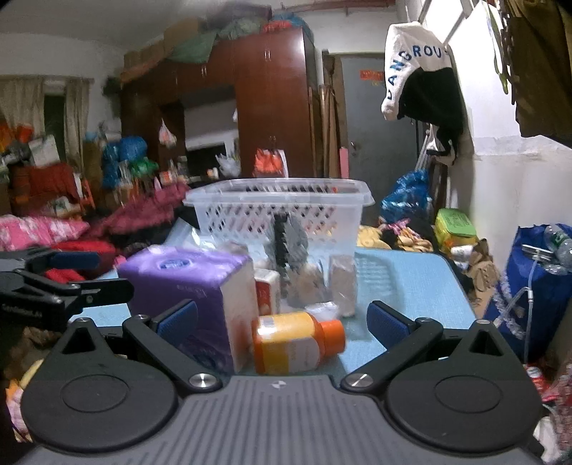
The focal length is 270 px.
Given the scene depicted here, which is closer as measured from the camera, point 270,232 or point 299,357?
point 299,357

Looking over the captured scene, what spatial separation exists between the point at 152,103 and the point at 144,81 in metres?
0.40

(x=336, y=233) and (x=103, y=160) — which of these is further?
(x=103, y=160)

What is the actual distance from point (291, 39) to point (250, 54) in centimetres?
46.6

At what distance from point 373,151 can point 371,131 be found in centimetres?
21.7

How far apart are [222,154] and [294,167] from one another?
991 millimetres

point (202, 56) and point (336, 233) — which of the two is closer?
point (336, 233)

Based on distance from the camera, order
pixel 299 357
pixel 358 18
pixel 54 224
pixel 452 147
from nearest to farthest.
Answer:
pixel 299 357, pixel 452 147, pixel 54 224, pixel 358 18

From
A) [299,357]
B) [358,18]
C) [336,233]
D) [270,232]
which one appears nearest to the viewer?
[299,357]

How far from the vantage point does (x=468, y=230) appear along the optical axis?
100.8 cm

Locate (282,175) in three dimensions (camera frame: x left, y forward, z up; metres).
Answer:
(0.006, 2.567, 0.618)

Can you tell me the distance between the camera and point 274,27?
84.37 inches

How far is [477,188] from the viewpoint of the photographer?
3.300ft

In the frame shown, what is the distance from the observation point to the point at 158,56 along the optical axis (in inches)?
102.47

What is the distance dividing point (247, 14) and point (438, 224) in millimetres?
2966

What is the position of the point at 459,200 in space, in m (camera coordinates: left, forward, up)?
(-0.996, 1.257, 0.215)

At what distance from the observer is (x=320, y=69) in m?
2.65

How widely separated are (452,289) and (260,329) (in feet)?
0.97

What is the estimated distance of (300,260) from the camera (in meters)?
0.29

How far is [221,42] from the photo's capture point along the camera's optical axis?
233.6 centimetres

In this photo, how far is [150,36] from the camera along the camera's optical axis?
2.73 meters

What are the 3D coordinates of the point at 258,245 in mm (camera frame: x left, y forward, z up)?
(35, 376, -11)

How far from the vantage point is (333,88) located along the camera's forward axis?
2.65 metres
